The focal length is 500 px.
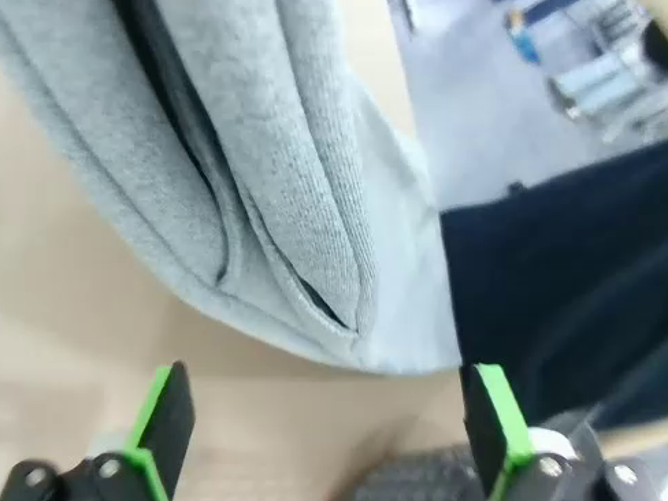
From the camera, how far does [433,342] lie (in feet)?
1.793

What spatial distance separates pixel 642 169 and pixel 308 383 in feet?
1.349

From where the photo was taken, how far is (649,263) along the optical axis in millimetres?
415

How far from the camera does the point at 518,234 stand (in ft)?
1.835

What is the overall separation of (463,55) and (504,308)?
2.402 m

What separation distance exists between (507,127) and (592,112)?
1.390 meters

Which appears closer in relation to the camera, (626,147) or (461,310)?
(461,310)

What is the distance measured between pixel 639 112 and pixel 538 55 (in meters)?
0.913

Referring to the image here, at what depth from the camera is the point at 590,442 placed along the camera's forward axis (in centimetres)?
34.8

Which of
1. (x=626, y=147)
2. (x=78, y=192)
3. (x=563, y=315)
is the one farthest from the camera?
(x=626, y=147)

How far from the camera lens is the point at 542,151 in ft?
9.206

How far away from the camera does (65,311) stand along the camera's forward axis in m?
0.347

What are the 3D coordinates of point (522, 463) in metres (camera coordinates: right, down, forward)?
(0.039, 0.044, 0.091)

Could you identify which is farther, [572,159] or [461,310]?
[572,159]

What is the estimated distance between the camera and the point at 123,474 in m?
0.085

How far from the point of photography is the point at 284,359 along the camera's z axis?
0.445 metres

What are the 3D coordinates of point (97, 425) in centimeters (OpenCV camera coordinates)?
(-18.1, 13.5, 33.7)
